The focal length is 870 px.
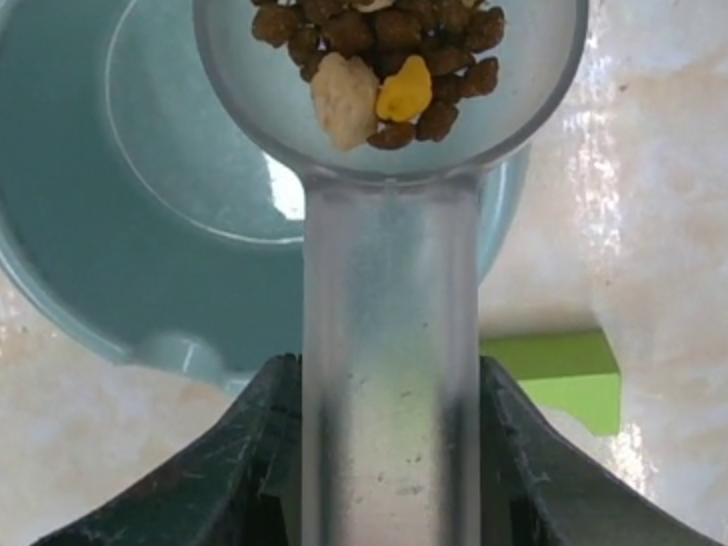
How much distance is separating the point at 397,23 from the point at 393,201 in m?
0.023

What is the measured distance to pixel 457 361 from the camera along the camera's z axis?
0.378 feet

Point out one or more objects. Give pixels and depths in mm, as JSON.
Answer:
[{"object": "bowl", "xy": [67, 161], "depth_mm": 240}]

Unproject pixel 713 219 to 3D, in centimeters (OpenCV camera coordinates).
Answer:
(11.2, -1.7, 26.9)

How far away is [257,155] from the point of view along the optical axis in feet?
0.854

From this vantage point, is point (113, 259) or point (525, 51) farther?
point (113, 259)

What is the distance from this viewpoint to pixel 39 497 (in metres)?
0.330

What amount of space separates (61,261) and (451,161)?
15.2 centimetres

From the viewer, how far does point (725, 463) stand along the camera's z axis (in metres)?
0.315

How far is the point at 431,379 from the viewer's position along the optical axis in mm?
114

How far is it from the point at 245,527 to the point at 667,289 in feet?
0.753

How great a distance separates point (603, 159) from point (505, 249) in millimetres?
42

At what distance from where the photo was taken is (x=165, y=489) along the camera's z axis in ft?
0.292

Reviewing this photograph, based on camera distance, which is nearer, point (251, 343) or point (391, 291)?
point (391, 291)

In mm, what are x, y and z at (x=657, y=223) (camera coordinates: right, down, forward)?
(94, -16, 270)

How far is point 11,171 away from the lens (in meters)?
0.220

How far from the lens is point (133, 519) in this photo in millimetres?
80
